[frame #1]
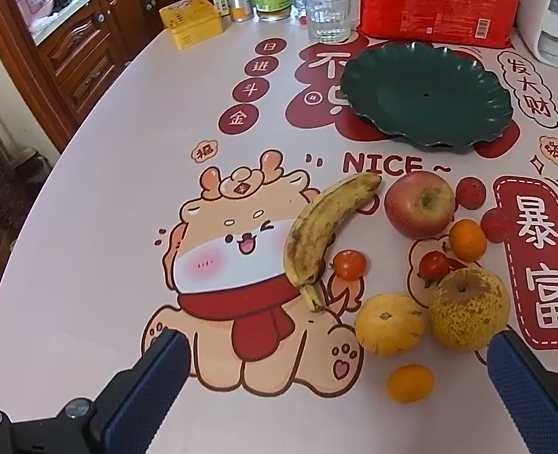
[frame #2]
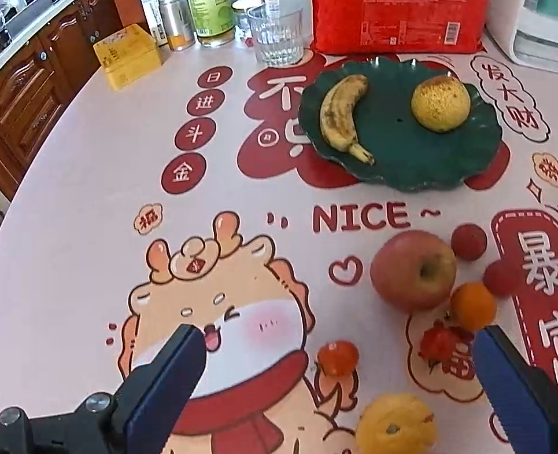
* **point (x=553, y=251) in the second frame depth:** 26.8 cm.
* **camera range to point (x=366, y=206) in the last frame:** 32.8 cm.
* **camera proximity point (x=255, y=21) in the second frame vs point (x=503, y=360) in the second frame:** Point (x=503, y=360) in the second frame.
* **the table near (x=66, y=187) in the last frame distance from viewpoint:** 41.1 cm.
